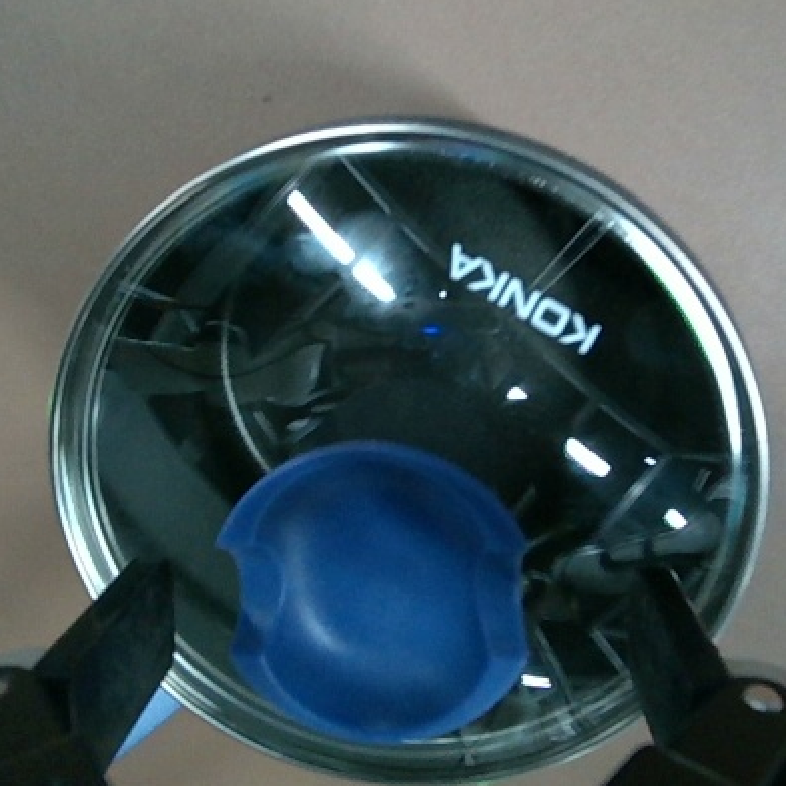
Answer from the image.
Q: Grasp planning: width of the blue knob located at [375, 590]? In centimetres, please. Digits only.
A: 5.5
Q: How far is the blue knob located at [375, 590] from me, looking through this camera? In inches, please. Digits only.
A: 5.8
